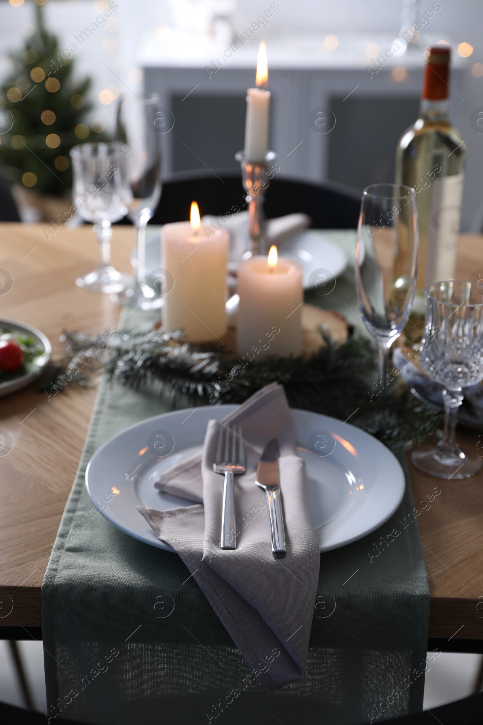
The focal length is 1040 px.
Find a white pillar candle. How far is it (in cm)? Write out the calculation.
Location: (196, 279)
Endpoints: (192, 205), (199, 341)
Span in the image = √((199 - 192)² + (341 - 205)²) = 136 px
Actual span ≈ 14.3 cm
Depth = focal length × actual span / span in the image = 1040 × 14.3 / 136 = 109.4 cm
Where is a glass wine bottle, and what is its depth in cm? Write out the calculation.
Location: (433, 175)
Endpoints: (422, 312), (433, 49)
Span in the image = √((433 - 422)² + (312 - 49)²) = 263 px
Actual span ≈ 28.2 cm
Depth = focal length × actual span / span in the image = 1040 × 28.2 / 263 = 111.5 cm
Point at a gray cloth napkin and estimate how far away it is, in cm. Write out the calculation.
Location: (251, 566)
Endpoints: (227, 416), (275, 688)
Span in the image = √((275 - 227)² + (688 - 416)²) = 276 px
Actual span ≈ 21.1 cm
Depth = focal length × actual span / span in the image = 1040 × 21.1 / 276 = 79.5 cm
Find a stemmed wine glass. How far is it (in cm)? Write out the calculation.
Location: (140, 183)
Endpoints: (140, 98), (140, 308)
Span in the image = 308 - 98 = 210 px
Actual span ≈ 24.7 cm
Depth = focal length × actual span / span in the image = 1040 × 24.7 / 210 = 122.3 cm
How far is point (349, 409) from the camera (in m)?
0.995
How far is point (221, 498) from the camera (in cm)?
84.7
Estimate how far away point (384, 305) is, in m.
0.933
